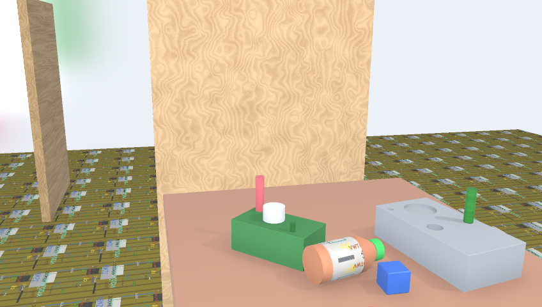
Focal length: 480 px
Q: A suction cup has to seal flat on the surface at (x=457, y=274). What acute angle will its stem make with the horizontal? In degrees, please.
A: 0 deg
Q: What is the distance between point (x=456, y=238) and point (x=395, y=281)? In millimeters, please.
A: 115 mm
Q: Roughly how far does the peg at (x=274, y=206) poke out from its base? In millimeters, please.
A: 21 mm
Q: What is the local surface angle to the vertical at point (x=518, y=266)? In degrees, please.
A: 0 deg
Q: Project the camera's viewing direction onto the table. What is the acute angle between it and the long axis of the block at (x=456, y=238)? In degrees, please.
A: 24 deg
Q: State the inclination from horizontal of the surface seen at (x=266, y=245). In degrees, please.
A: 90 deg
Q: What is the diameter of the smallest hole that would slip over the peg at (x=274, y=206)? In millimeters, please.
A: 33 mm
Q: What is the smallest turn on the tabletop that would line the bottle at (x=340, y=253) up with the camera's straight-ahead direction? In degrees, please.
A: 62 deg
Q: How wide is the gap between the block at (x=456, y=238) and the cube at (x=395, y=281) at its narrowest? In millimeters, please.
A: 60 mm
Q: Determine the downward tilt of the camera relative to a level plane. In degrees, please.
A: 14 deg
